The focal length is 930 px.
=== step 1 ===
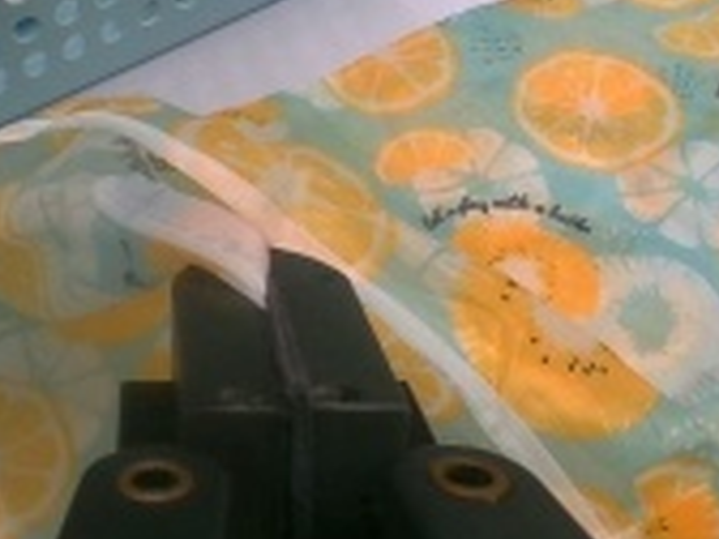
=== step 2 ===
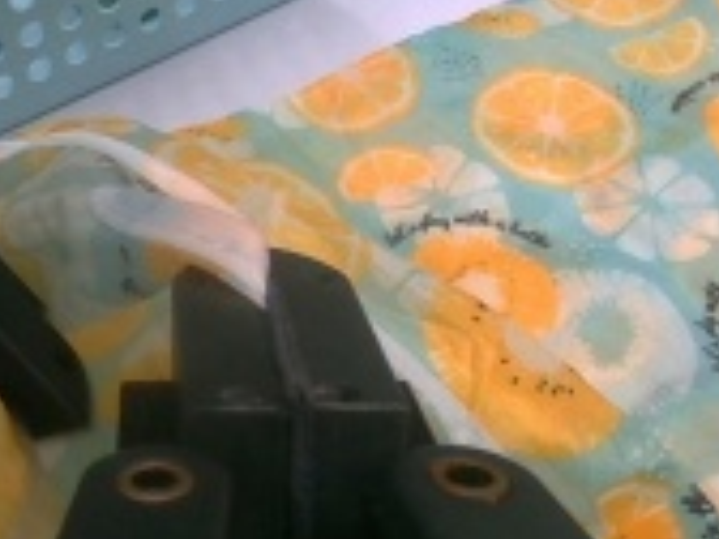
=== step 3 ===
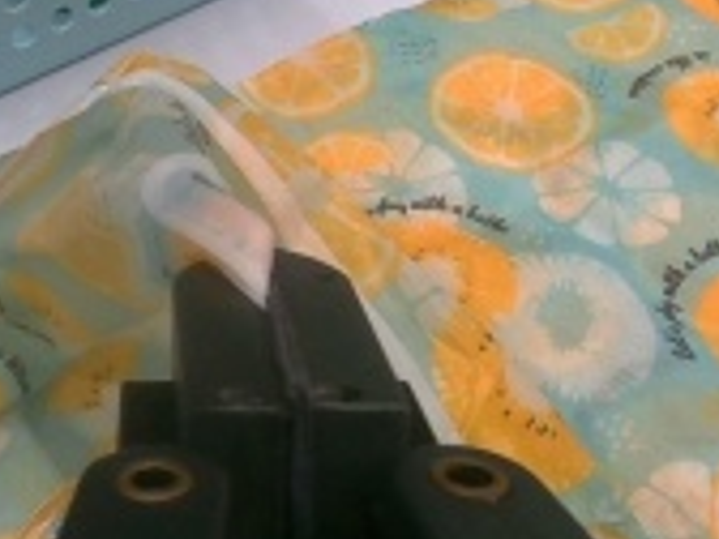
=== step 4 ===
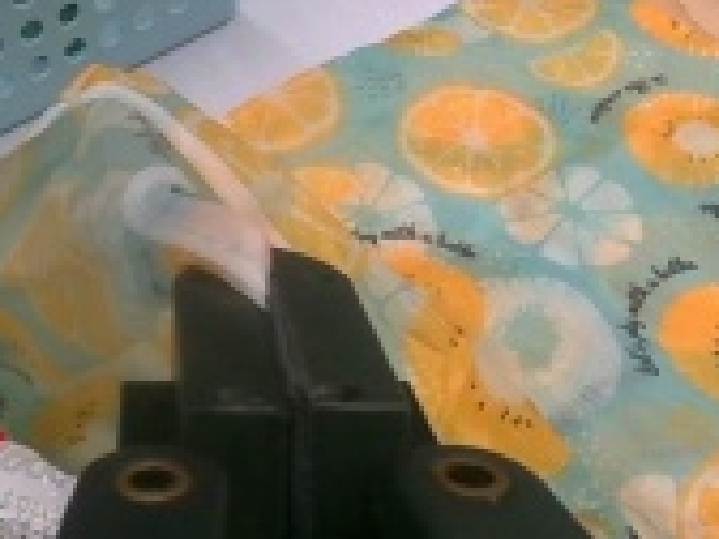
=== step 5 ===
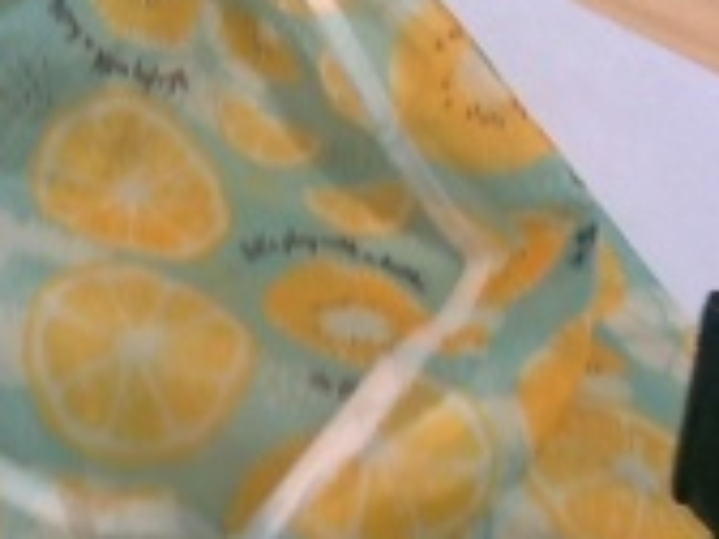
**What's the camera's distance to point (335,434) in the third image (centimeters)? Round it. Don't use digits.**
Eight centimetres

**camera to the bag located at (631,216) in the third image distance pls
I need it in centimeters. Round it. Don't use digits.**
Thirty centimetres

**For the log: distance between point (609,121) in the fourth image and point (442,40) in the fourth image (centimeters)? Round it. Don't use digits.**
Seven centimetres

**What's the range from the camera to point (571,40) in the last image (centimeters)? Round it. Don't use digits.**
Thirty-seven centimetres

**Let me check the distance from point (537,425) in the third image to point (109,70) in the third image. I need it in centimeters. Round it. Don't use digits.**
Nineteen centimetres

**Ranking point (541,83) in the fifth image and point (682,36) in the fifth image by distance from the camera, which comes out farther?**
Point (682,36) in the fifth image

